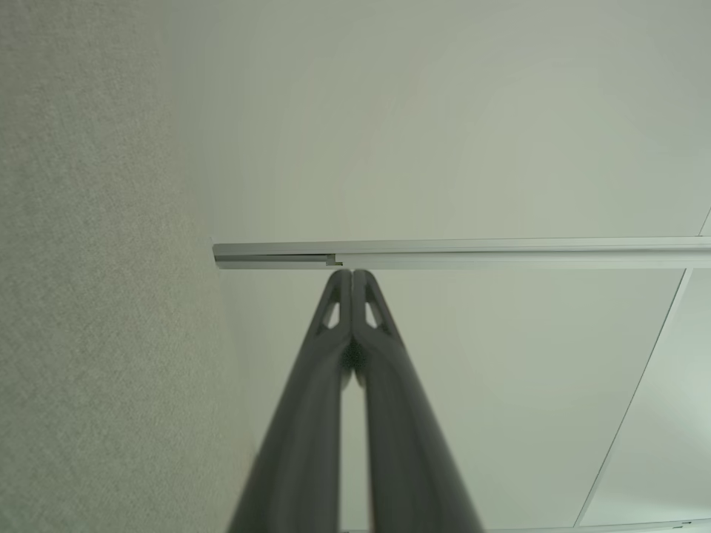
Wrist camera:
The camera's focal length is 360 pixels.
I want to know how far the point at 185,505 is from the camera. [metres]
About 0.327 metres.
How far away from the viewer does the silver metal rail at 518,252 sit, in metres?
About 0.746 metres.
Which of the point at 213,61 and the point at 695,474 is the camera farther from?
The point at 695,474.
What distance separates the point at 195,447 from the camera, in metres?
About 0.349 metres.
Compare the depth of the point at 694,451 and the point at 147,317; which is closer to the camera?
The point at 147,317.
Depth of the point at 546,33 from the viewer, in metres?
About 0.563 metres.
how far is it the silver metal rail at 518,252 to the point at 213,61
[metres]
About 0.667 metres.
Roughly how far is the point at 195,447 from the point at 694,451 in the actual scene, in metres?
About 1.303 metres.
